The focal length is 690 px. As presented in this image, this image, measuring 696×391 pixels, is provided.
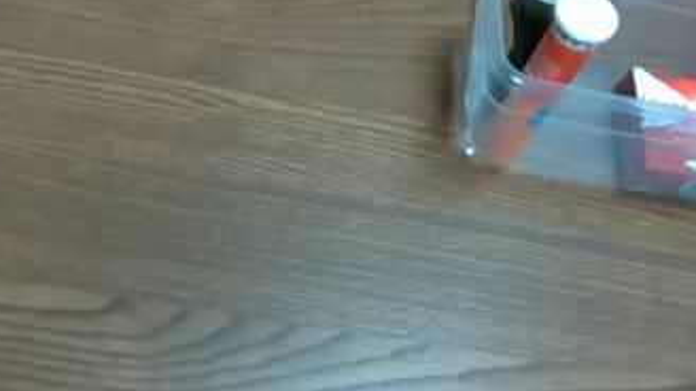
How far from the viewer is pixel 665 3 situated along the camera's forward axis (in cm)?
49.4

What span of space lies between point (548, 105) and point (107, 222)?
26.9cm

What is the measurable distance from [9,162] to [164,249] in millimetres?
110

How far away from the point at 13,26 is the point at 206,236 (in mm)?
205

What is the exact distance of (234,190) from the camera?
1.432 ft

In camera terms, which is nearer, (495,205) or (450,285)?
(450,285)

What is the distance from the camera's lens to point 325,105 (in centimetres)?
48.4

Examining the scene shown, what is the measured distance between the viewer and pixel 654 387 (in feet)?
1.381

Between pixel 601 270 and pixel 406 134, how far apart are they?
6.29 inches

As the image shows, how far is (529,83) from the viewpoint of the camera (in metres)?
0.393

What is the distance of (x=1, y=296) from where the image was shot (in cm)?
37.5

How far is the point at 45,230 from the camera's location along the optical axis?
0.400m

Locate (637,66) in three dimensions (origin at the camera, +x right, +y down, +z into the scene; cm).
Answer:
(21.1, -9.3, 50.9)

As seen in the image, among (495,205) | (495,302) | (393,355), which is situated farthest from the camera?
(495,205)

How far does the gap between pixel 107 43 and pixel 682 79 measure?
1.353ft

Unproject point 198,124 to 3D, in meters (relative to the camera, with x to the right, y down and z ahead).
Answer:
(-0.098, -0.046, 0.457)

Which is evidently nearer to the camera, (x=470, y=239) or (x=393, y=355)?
(x=393, y=355)

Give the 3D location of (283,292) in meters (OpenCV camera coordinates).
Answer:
(-0.038, 0.058, 0.408)

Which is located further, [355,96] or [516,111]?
[355,96]

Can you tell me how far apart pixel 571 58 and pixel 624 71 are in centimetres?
20.8

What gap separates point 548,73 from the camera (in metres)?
0.389

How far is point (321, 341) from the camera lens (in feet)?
1.300

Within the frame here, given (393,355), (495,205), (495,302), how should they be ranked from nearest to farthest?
(393,355) → (495,302) → (495,205)
